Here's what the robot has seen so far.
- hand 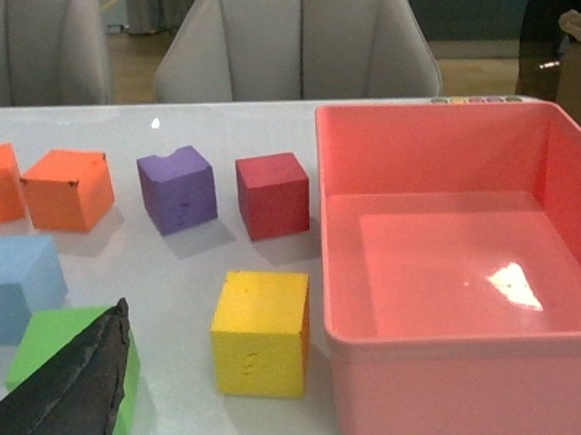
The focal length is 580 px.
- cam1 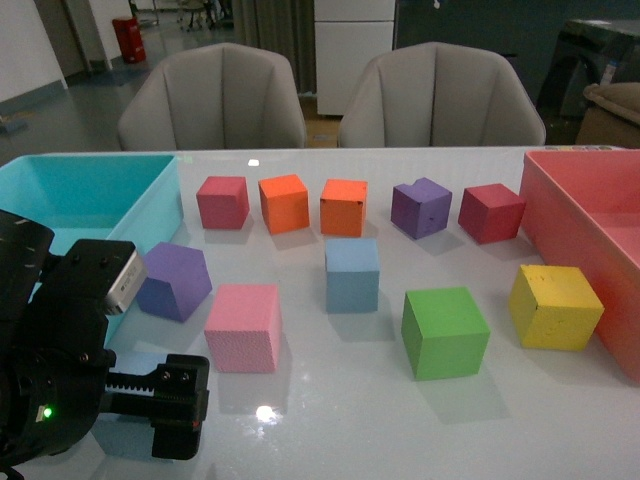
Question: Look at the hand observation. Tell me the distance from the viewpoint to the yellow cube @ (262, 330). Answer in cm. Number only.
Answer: 38.2

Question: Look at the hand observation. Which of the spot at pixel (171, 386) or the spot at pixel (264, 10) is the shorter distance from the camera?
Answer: spot at pixel (171, 386)

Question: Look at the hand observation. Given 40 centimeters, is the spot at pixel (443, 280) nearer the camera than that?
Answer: No

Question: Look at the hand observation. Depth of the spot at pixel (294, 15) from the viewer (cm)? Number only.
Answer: 102.2

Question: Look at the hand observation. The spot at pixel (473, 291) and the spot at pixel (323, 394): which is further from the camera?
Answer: spot at pixel (473, 291)

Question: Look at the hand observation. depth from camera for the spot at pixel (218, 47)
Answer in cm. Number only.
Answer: 100.5

